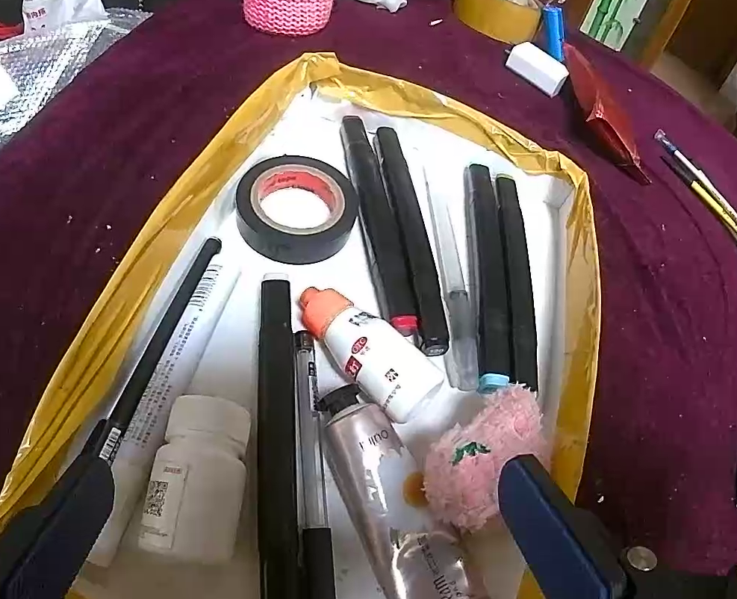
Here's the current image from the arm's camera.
Comparing the spot at pixel (688, 269) and the spot at pixel (177, 384), the smaller distance from the camera belongs to the spot at pixel (177, 384).
Relative to the camera, the spot at pixel (422, 572) sits at a depth of 15.1 cm.
The distance from the camera to the spot at pixel (567, 397) is 18.9 cm.
The photo places the spot at pixel (86, 435) at a depth of 14.8 cm.
distance from the spot at pixel (28, 322) to the spot at pixel (389, 575) is roughly 19.6 cm
Going straight from the spot at pixel (567, 397) to the spot at pixel (86, 435) covers 20.4 cm.
